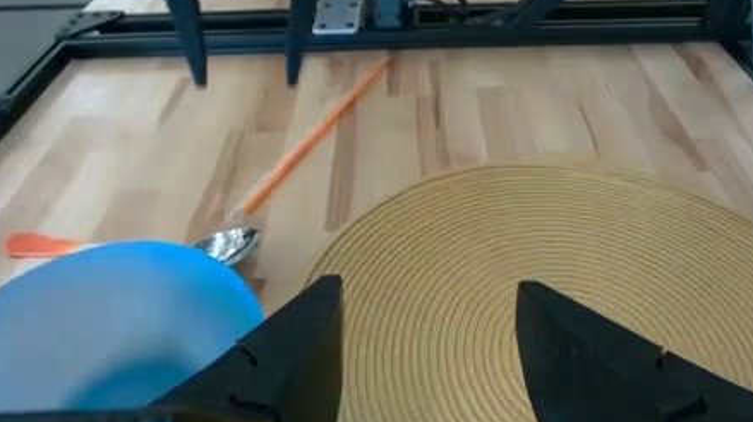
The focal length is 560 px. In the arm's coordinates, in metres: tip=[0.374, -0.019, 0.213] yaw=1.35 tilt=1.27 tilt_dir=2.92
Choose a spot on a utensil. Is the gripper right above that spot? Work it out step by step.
Utensil: at (230, 244)
Going straight down, the gripper lands: below the image
Gap right in the image: about -0.118 m
Gap up in the image: about 0.208 m
Image right, in the arm's axes = (cos(yaw), sin(yaw)) = (cos(1.35), sin(1.35)) = (0.219, 0.976)
Image up, in the arm's axes = (-sin(yaw), cos(yaw)) = (-0.976, 0.219)
Move = gap right * image right + gap up * image up = -0.118 * (0.219, 0.976) + 0.208 * (-0.976, 0.219) = (-0.229, -0.070) m
Goal = tip + move = (0.374, -0.019) + (-0.229, -0.070) = (0.145, -0.089) m
Distance to move = sqrt((-0.229)^2 + (-0.070)^2) = 0.239 m
Lined up (within 0.02 m)? 0.239 >= 0.02, so no
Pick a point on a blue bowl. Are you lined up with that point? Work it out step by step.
Blue bowl: at (115, 319)
Going straight down, the gripper lands: below the image
Gap right in the image: about -0.175 m
Gap up in the image: about 0.146 m
Image right, in the arm's axes = (cos(yaw), sin(yaw)) = (cos(1.35), sin(1.35)) = (0.219, 0.976)
Image up, in the arm's axes = (-sin(yaw), cos(yaw)) = (-0.976, 0.219)
Move = gap right * image right + gap up * image up = -0.175 * (0.219, 0.976) + 0.146 * (-0.976, 0.219) = (-0.181, -0.139) m
Goal = tip + move = (0.374, -0.019) + (-0.181, -0.139) = (0.193, -0.158) m
Distance to move = sqrt((-0.181)^2 + (-0.139)^2) = 0.228 m
Lined up (within 0.02 m)? 0.228 >= 0.02, so no
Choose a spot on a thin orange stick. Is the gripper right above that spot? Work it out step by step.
Thin orange stick: at (256, 198)
Going straight down, the gripper lands: below the image
Gap right in the image: about -0.116 m
Gap up in the image: about 0.277 m
Image right, in the arm's axes = (cos(yaw), sin(yaw)) = (cos(1.35), sin(1.35)) = (0.219, 0.976)
Image up, in the arm's axes = (-sin(yaw), cos(yaw)) = (-0.976, 0.219)
Move = gap right * image right + gap up * image up = -0.116 * (0.219, 0.976) + 0.277 * (-0.976, 0.219) = (-0.296, -0.053) m
Goal = tip + move = (0.374, -0.019) + (-0.296, -0.053) = (0.078, -0.072) m
Distance to move = sqrt((-0.296)^2 + (-0.053)^2) = 0.301 m
Lined up (within 0.02 m)? 0.301 >= 0.02, so no
